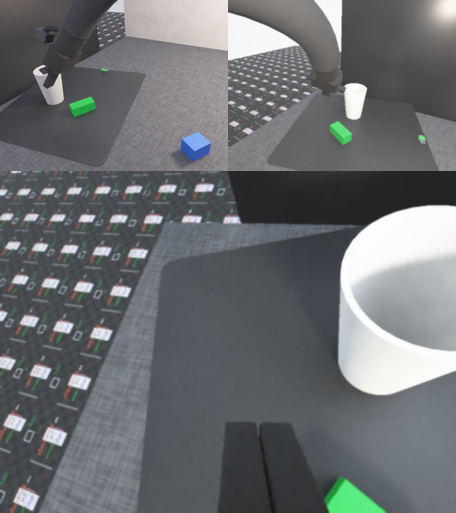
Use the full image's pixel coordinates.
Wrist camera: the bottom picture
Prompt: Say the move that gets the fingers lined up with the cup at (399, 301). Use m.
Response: right by 0.105 m; up by 0.052 m

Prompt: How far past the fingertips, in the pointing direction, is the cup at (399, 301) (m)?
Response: 0.095 m

